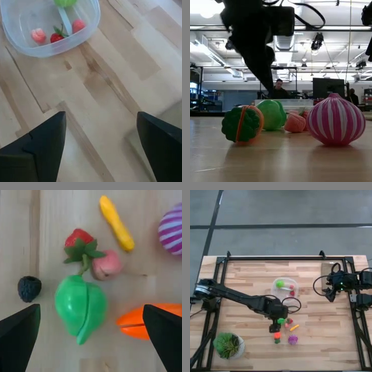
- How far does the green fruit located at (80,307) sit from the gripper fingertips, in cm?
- 2.5 centimetres
